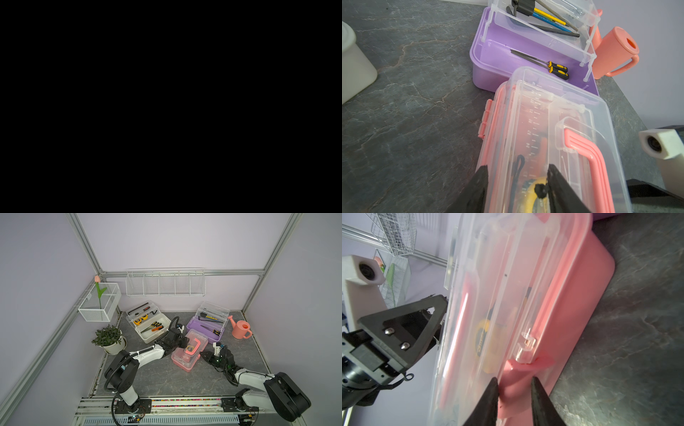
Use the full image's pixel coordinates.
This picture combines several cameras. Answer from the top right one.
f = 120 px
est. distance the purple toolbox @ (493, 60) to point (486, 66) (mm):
111
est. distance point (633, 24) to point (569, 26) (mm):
323
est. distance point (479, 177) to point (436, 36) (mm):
286
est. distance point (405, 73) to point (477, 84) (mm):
120
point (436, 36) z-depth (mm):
251
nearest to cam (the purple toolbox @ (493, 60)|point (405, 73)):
point (405, 73)
